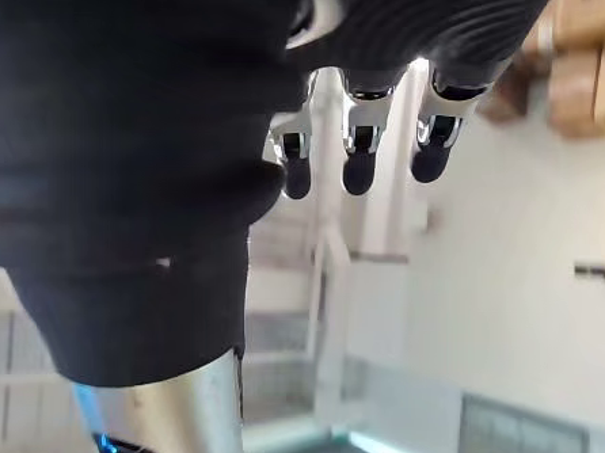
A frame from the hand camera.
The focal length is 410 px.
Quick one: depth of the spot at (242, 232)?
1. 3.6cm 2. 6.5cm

2

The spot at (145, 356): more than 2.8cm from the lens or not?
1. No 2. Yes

2

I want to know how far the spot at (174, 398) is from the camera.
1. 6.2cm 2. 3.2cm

1

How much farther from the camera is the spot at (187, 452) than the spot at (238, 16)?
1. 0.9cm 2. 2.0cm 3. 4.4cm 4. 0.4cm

2

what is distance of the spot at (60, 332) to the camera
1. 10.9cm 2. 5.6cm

2

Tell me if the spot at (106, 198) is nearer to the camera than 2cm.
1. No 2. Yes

1

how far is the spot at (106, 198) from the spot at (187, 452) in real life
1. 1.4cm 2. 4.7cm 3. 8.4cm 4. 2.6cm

2

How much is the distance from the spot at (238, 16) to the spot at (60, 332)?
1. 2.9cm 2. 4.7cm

2

